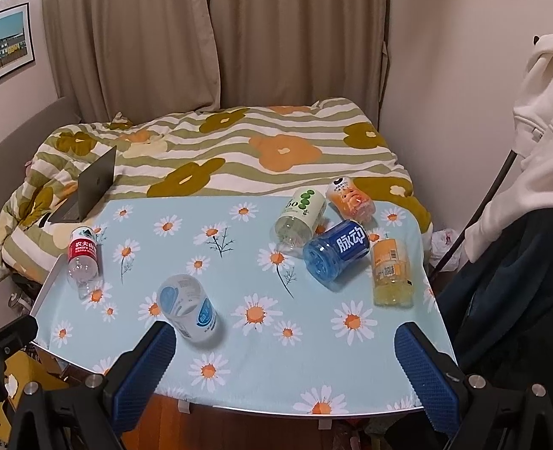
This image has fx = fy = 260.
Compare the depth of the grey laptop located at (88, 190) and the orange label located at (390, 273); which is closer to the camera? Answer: Pretty sure it's the orange label.
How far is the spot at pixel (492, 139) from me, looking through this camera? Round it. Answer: Roughly 0.55 meters.
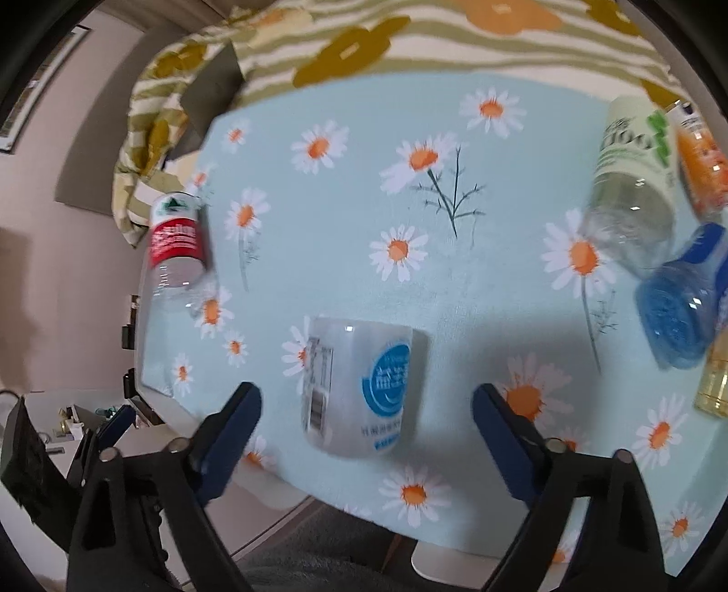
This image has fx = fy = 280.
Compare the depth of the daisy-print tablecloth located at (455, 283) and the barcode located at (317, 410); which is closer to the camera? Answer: Pretty sure it's the barcode.
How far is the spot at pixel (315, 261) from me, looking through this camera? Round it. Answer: Roughly 0.22 meters.
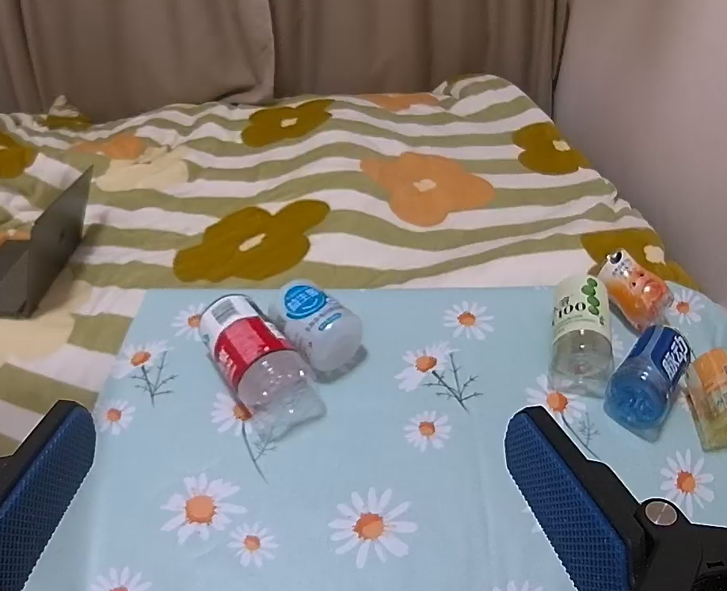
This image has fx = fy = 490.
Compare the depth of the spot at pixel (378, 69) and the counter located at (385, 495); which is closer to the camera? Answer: Pretty sure it's the counter located at (385, 495).
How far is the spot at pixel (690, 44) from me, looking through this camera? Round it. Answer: Roughly 0.81 meters.
